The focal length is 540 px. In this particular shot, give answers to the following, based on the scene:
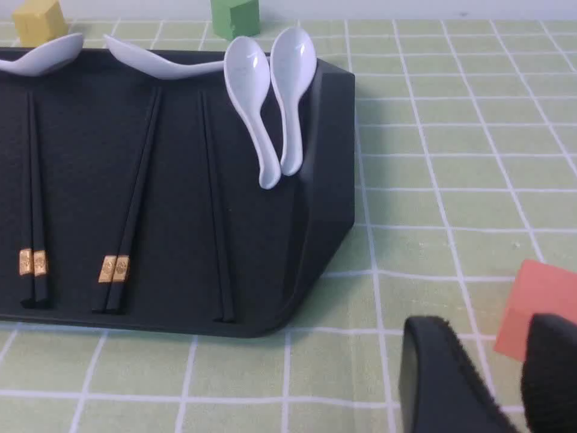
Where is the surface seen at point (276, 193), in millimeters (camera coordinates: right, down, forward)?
(-8, -16, 370)

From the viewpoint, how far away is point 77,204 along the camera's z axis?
0.37 meters

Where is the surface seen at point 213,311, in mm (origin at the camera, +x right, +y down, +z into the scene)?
(-41, 52, 296)

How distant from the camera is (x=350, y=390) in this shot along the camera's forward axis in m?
0.26

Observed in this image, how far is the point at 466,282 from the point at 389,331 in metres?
0.06

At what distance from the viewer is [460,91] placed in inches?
18.48

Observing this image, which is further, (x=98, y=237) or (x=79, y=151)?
(x=79, y=151)

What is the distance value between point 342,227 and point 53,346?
0.17 m

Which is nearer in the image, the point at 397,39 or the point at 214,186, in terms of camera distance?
the point at 214,186

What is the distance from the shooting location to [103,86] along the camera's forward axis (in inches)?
19.19

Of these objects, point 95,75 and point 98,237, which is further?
point 95,75

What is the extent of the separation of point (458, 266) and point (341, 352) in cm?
9.2

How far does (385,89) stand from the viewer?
18.71 inches

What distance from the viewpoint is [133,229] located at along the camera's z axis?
1.128ft

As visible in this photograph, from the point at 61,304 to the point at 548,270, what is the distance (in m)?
0.26

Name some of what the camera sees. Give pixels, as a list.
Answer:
- orange cube (550, 307)

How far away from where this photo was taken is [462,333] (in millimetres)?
285

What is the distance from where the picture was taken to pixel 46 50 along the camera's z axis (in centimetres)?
46.4
